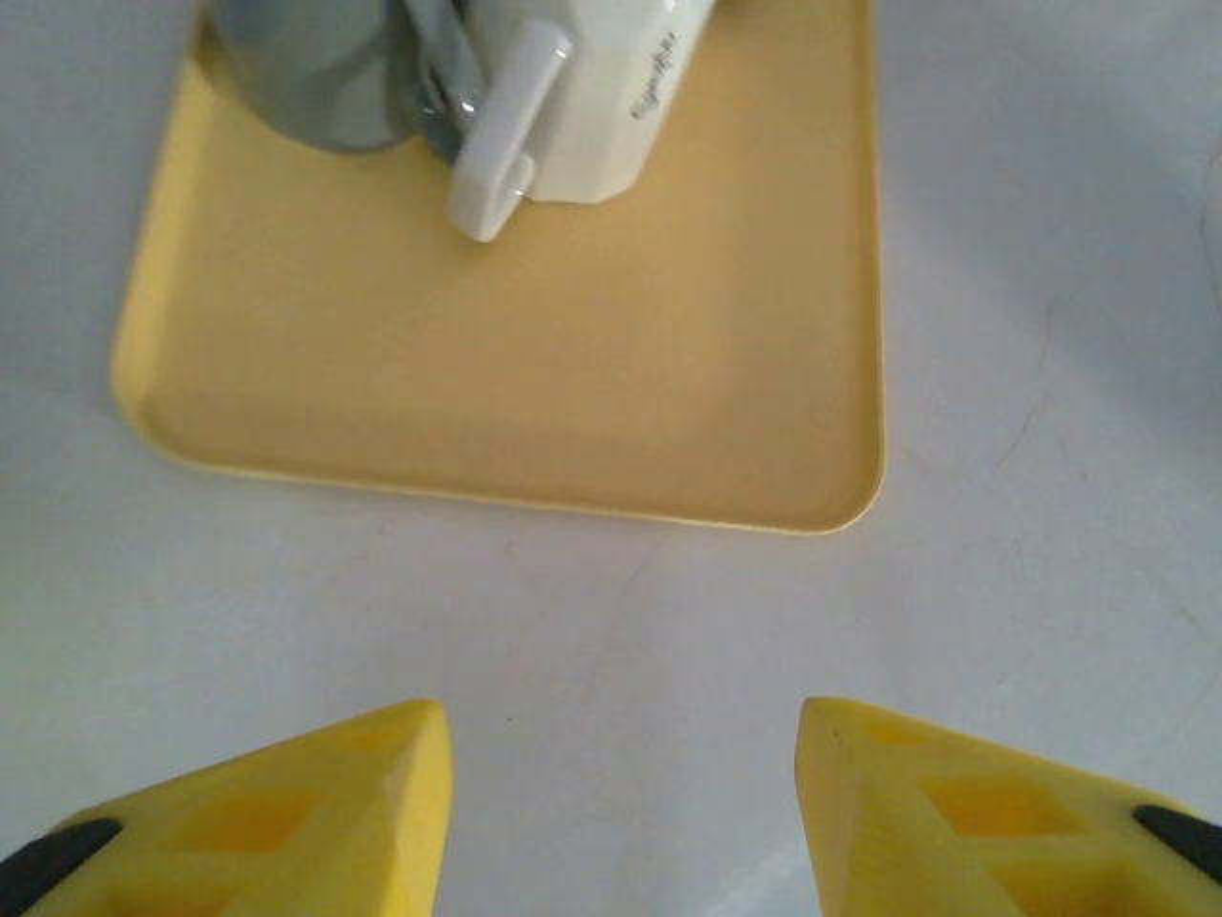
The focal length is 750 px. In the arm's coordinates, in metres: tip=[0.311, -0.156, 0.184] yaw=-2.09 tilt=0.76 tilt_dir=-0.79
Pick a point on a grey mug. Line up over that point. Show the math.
Grey mug: at (316, 65)
Spot straight below the gripper: (502, 699)
Offset right in the picture ≈ -0.068 m
Offset up in the picture ≈ 0.192 m
Picture right, in the arm's axes = (cos(yaw), sin(yaw)) = (cos(-2.09), sin(-2.09)) = (-0.496, -0.868)
Picture up, in the arm's axes = (-sin(yaw), cos(yaw)) = (0.868, -0.496)
Move = offset right * picture right + offset up * picture up = -0.068 * (-0.496, -0.868) + 0.192 * (0.868, -0.496) = (0.200, -0.036) m
New position = tip + move = (0.311, -0.156) + (0.200, -0.036) = (0.511, -0.192) m
Distance to move = sqrt(0.200^2 + (-0.036)^2) = 0.203 m
Already lined up (within 0.02 m)? 0.203 >= 0.02, so no
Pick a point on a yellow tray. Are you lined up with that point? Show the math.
Yellow tray: at (518, 365)
Spot straight below the gripper: (502, 699)
Offset right in the picture ≈ 0.002 m
Offset up in the picture ≈ 0.116 m
Picture right, in the arm's axes = (cos(yaw), sin(yaw)) = (cos(-2.09), sin(-2.09)) = (-0.496, -0.868)
Picture up, in the arm's axes = (-sin(yaw), cos(yaw)) = (0.868, -0.496)
Move = offset right * picture right + offset up * picture up = 0.002 * (-0.496, -0.868) + 0.116 * (0.868, -0.496) = (0.100, -0.059) m
New position = tip + move = (0.311, -0.156) + (0.100, -0.059) = (0.411, -0.215) m
Distance to move = sqrt(0.100^2 + (-0.059)^2) = 0.116 m
Lined up (within 0.02 m)? 0.116 >= 0.02, so no
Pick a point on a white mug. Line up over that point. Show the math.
White mug: at (594, 98)
Spot straight below the gripper: (502, 699)
Offset right in the picture ≈ 0.018 m
Offset up in the picture ≈ 0.183 m
Picture right, in the arm's axes = (cos(yaw), sin(yaw)) = (cos(-2.09), sin(-2.09)) = (-0.496, -0.868)
Picture up, in the arm's axes = (-sin(yaw), cos(yaw)) = (0.868, -0.496)
Move = offset right * picture right + offset up * picture up = 0.018 * (-0.496, -0.868) + 0.183 * (0.868, -0.496) = (0.150, -0.106) m
New position = tip + move = (0.311, -0.156) + (0.150, -0.106) = (0.461, -0.262) m
Distance to move = sqrt(0.150^2 + (-0.106)^2) = 0.184 m
Already lined up (within 0.02 m)? 0.184 >= 0.02, so no
